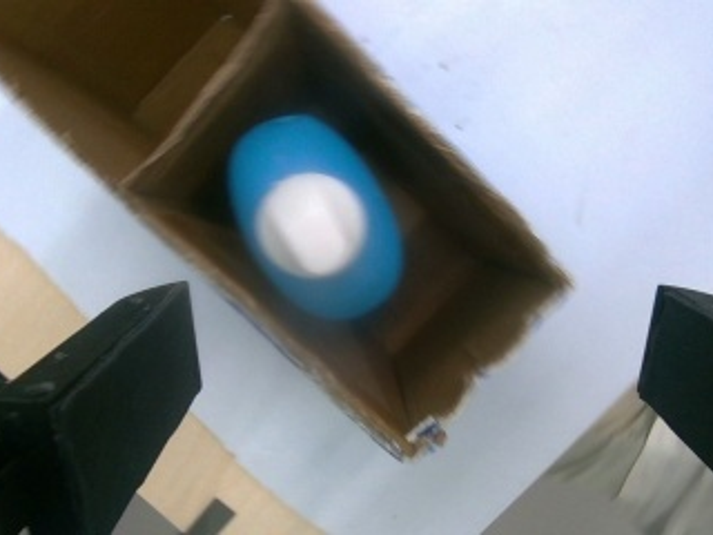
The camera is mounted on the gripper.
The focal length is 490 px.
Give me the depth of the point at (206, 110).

About 207 millimeters from the camera.

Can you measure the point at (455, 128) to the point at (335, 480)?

Roughly 269 millimeters in a straight line.

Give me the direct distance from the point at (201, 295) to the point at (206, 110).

Looks like 173 millimeters.

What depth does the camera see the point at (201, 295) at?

349 millimeters, roughly.

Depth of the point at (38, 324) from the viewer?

About 354 millimeters from the camera.

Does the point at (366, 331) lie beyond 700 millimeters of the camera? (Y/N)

N

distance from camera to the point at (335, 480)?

The depth is 357 millimeters.

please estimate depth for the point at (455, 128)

337 millimeters, roughly.

